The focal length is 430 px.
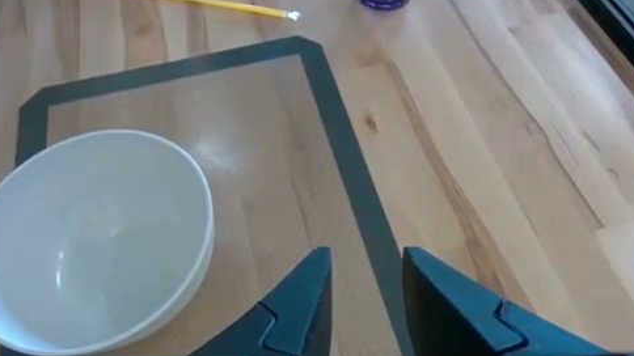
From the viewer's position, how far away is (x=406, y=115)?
393 millimetres

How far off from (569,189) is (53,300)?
0.400m

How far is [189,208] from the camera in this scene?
0.998ft

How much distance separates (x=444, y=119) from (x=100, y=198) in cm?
29.5

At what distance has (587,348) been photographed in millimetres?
58

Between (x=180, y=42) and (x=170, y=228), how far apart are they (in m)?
0.223

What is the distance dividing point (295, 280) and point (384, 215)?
0.266 m

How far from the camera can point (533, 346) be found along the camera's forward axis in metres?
0.058

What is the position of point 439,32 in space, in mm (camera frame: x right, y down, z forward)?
(129, -153, 447)

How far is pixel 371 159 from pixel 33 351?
268mm

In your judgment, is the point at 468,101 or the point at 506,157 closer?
the point at 506,157

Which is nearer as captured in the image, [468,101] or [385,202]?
[385,202]

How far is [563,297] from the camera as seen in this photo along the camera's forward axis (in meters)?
0.301

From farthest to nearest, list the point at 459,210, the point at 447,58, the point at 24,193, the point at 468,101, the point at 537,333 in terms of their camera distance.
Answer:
the point at 447,58 > the point at 468,101 > the point at 459,210 > the point at 24,193 > the point at 537,333

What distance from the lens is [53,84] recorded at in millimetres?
430

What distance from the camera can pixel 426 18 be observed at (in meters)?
0.458

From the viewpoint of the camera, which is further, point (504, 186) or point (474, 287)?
point (504, 186)

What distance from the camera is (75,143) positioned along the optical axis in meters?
0.302

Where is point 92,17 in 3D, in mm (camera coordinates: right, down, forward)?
(-243, -174, 479)

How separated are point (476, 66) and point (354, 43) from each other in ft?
0.409

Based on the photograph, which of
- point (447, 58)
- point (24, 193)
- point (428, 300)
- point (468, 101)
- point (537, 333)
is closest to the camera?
point (537, 333)

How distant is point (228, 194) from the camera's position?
359 millimetres

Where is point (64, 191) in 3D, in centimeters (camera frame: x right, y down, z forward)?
(-18.0, 1.0, 31.0)
